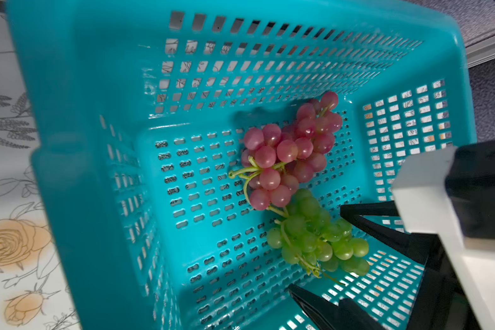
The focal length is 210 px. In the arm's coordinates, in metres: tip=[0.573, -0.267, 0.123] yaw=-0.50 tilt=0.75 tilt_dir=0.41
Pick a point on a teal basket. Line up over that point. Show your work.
Teal basket: pixel (152, 80)
Where the gripper would land: (176, 264)
Gap right in the picture: about -0.030 m
Gap up in the picture: about 0.110 m
Picture right, in the arm's axes = (cos(yaw), sin(yaw)) = (cos(-0.50), sin(-0.50)) = (0.878, -0.479)
Picture up, in the arm's axes = (-sin(yaw), cos(yaw)) = (0.479, 0.878)
Move = gap right * picture right + gap up * picture up = -0.030 * (0.878, -0.479) + 0.110 * (0.479, 0.878) = (0.026, 0.111) m
New position = tip + move = (0.573, -0.267) + (0.026, 0.111) = (0.599, -0.156) m
Distance to move = sqrt(0.026^2 + 0.111^2) = 0.114 m
Lined up before the move (within 0.02 m)? 0.114 >= 0.02, so no
